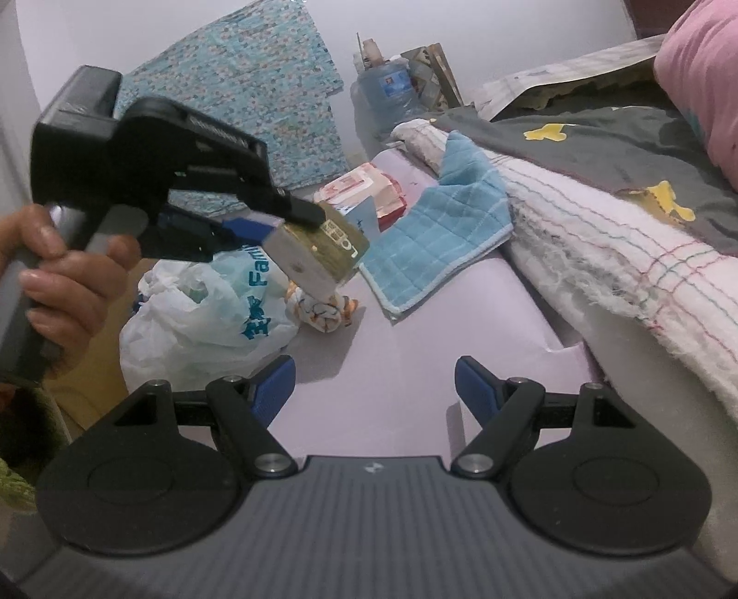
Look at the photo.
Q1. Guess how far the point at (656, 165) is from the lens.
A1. 22.8cm, roughly.

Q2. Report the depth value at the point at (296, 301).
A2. 30.4cm, roughly.

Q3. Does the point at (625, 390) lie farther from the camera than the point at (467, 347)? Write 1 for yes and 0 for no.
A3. 0

